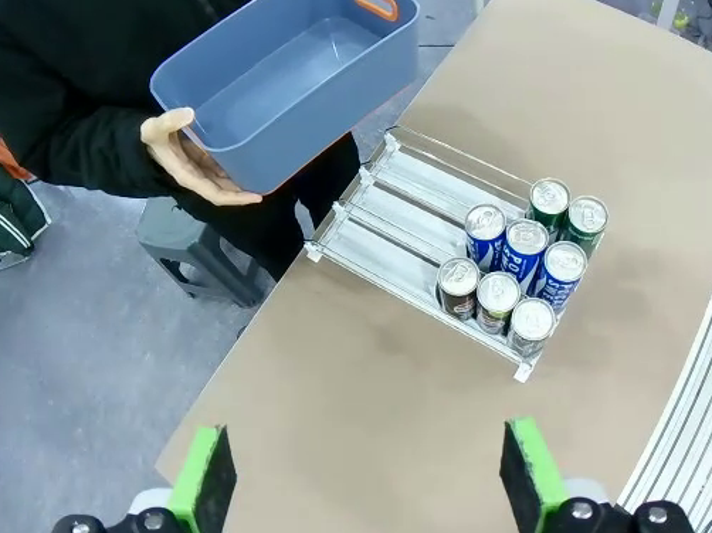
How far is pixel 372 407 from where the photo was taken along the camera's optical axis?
692 millimetres

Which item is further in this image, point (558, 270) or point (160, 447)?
point (160, 447)

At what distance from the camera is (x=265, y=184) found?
539mm

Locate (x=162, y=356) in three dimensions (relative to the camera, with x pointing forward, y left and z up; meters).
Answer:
(1.766, 0.712, -0.328)

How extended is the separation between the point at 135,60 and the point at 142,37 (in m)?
0.031

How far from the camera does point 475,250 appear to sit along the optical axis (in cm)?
63.6

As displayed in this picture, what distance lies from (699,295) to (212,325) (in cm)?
154.2

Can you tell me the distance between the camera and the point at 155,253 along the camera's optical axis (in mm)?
1520

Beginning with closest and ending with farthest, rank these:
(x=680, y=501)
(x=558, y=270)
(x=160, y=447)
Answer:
(x=558, y=270) < (x=680, y=501) < (x=160, y=447)

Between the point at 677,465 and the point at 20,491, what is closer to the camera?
the point at 677,465

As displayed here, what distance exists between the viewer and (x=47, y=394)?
71.13 inches

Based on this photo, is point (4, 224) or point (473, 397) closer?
point (473, 397)

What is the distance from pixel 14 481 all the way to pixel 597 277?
2.244 meters

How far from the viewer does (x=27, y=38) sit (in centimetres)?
47.4

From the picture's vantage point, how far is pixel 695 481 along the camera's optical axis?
653 mm

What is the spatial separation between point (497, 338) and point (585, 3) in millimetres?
730

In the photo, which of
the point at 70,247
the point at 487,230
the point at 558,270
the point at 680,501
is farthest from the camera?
the point at 70,247

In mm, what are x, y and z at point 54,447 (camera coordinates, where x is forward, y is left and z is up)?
(1713, 1215, -719)

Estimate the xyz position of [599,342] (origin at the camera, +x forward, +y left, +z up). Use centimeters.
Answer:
(65.6, -34.1, -10.6)

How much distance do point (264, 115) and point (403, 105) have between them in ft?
4.920

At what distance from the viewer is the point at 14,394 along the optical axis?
1.839m

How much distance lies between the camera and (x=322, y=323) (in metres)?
0.753

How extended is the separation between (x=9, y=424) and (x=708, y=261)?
2453 mm
